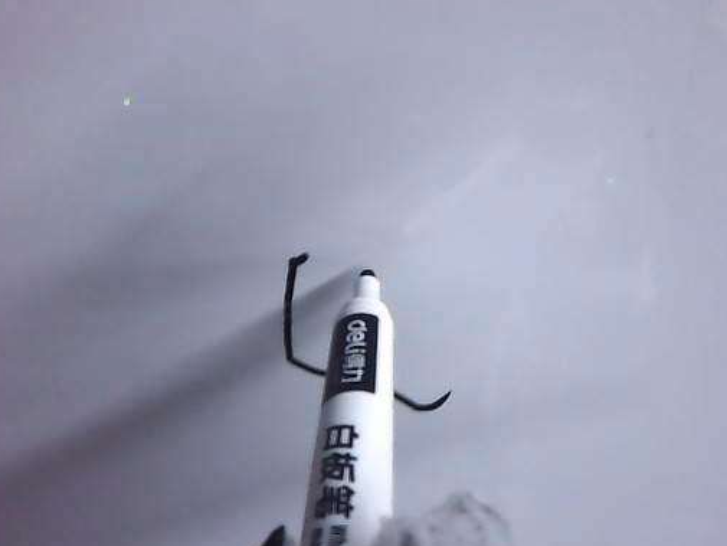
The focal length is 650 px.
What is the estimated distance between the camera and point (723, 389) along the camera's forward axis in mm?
188

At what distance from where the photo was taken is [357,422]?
12.2 cm

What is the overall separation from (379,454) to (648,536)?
0.514 ft

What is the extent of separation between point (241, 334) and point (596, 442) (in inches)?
4.96

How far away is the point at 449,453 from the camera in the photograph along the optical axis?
23.2 centimetres

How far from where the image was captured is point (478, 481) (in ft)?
0.771

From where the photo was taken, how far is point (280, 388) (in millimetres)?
240

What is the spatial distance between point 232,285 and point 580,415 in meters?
0.122

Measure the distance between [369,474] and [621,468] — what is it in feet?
0.446

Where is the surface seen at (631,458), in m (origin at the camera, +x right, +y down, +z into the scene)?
(0.088, 0.061, 0.210)

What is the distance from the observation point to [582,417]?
0.207m

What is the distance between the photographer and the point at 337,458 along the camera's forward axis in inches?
4.48

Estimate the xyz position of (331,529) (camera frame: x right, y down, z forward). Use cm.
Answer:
(-0.5, 3.9, 10.1)

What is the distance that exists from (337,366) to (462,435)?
0.338ft

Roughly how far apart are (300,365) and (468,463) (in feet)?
0.229

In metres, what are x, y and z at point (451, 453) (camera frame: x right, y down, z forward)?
(0.031, 0.064, 0.232)

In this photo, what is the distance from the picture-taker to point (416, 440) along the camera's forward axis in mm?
233

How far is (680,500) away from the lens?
21.2cm
